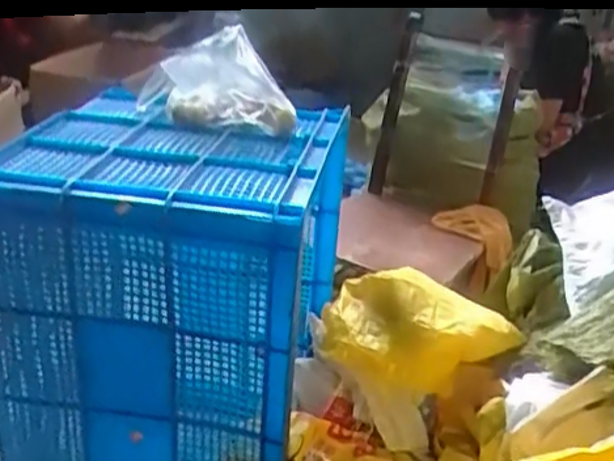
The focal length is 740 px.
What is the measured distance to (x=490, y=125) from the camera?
5.600 ft

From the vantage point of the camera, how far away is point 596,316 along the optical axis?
3.939 feet

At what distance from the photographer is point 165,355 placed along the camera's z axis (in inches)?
43.12

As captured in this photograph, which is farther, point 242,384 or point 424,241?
point 424,241

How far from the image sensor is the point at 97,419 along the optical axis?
3.784ft

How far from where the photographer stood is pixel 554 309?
4.757 ft

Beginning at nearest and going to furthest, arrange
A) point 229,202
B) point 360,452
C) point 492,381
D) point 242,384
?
1. point 229,202
2. point 242,384
3. point 360,452
4. point 492,381

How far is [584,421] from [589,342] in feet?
0.427

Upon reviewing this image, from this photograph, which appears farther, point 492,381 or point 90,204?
point 492,381

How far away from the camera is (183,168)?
1.076 m

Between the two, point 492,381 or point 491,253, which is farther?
point 491,253

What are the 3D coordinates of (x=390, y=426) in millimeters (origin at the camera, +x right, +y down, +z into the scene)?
(134, 314, 1193)

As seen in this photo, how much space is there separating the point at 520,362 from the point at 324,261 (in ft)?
1.459

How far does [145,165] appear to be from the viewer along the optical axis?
1100 mm

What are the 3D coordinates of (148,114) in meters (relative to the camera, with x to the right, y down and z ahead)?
(-0.273, -0.200, 1.278)

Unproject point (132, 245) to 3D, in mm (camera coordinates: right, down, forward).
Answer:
(-237, 20, 1008)

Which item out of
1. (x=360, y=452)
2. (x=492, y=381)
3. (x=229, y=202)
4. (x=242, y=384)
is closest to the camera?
(x=229, y=202)

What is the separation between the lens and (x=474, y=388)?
4.380ft

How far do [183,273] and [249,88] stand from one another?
0.349m

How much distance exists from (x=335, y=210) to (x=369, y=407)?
0.478 m

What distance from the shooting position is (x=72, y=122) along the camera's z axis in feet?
4.103

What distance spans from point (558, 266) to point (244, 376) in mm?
670

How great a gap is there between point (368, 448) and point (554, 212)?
625 mm
